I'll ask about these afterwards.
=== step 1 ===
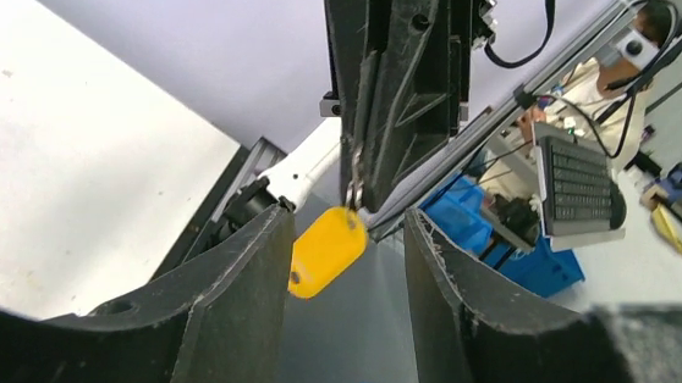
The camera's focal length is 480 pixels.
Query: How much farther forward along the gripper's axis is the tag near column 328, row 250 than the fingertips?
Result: About 0.007 m, forward only.
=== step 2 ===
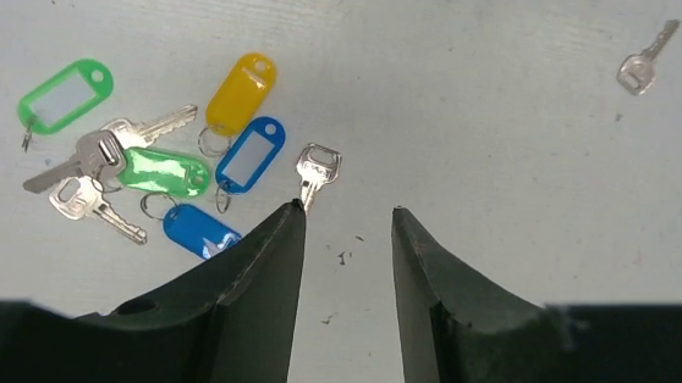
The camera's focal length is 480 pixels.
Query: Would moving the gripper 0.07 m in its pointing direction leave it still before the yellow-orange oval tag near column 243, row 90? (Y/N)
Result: Y
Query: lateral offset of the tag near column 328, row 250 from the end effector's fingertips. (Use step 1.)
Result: Around 0.008 m left.
